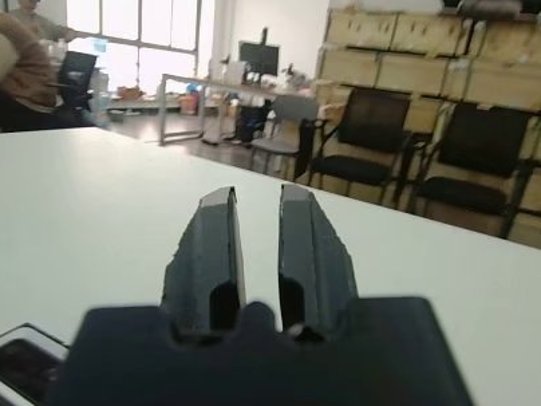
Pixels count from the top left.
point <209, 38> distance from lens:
5.08 metres
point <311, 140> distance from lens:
2.59 metres
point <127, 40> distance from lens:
4.38 metres
